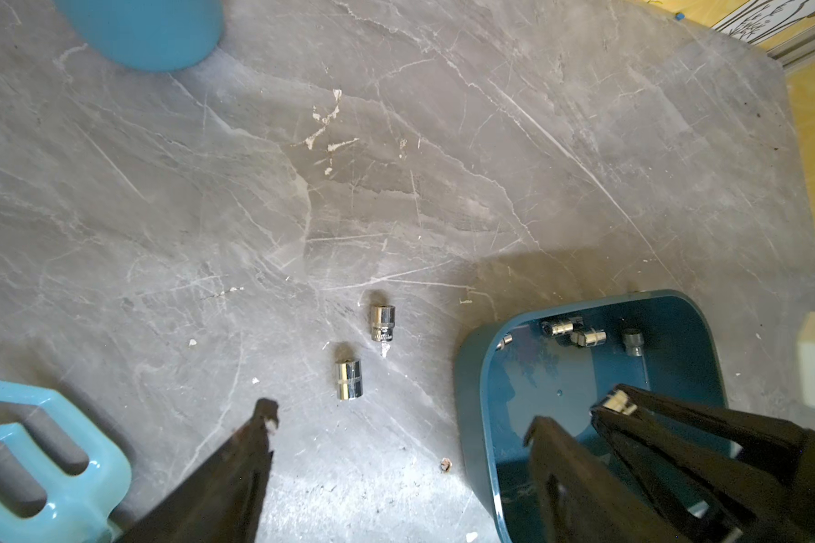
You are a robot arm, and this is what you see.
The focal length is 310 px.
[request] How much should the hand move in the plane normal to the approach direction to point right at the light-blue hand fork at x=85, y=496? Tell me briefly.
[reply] It's 18.3cm left and 11.0cm down.
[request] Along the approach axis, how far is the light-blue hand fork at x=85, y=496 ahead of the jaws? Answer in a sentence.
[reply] In the gripper's forward direction, the gap from the tips to the light-blue hand fork at x=85, y=496 measures 4.0cm.
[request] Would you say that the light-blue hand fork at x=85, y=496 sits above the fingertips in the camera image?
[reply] No.
